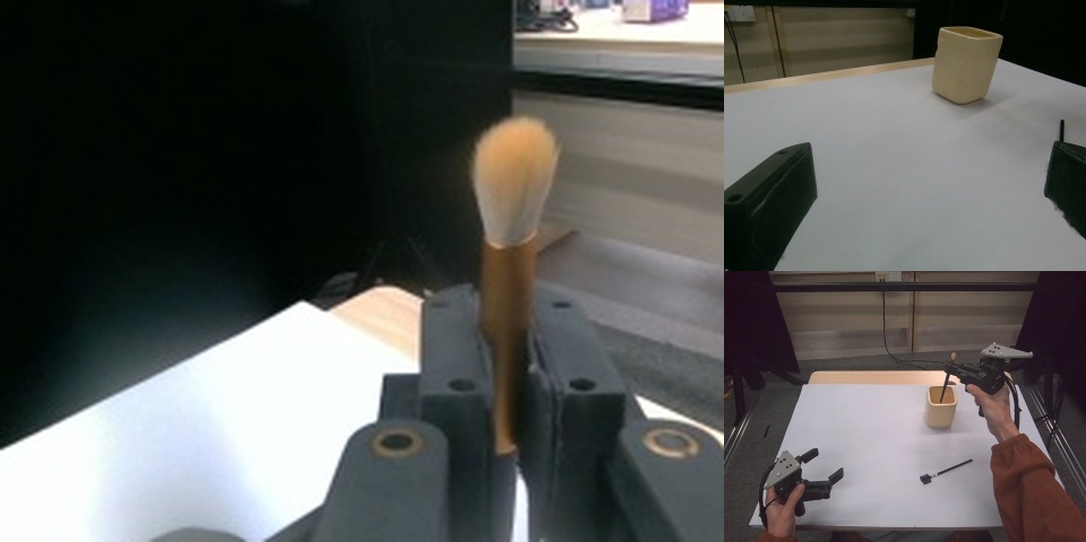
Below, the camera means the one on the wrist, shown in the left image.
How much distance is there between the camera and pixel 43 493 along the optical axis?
47.5 cm

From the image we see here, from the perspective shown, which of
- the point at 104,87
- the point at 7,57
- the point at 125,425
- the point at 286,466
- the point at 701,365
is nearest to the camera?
the point at 286,466

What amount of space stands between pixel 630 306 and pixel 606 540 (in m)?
1.819

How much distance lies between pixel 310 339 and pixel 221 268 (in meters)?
0.734

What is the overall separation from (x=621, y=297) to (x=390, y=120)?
0.868 meters

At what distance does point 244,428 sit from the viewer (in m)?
0.501

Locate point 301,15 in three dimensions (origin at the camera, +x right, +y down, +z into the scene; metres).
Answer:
(-0.117, -0.515, 1.350)

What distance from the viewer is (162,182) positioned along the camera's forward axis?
1.206m

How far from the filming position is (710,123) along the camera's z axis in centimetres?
128.7

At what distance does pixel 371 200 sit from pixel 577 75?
601 millimetres

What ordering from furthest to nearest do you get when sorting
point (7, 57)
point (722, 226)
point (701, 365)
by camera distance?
point (701, 365)
point (722, 226)
point (7, 57)

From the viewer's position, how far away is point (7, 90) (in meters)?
1.017

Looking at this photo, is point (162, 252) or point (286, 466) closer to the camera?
point (286, 466)

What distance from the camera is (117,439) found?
1.687 ft

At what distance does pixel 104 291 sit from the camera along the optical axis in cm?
117.2

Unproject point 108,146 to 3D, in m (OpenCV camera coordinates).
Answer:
(-0.414, -0.205, 1.133)

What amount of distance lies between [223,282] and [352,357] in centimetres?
79.0

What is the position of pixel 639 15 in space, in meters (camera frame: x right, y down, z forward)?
(0.675, -0.621, 1.521)

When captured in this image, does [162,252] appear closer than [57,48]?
No

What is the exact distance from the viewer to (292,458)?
462 mm

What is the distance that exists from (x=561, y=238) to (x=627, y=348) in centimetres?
60.8

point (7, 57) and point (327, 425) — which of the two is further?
point (7, 57)

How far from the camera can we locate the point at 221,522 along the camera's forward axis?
1.371ft
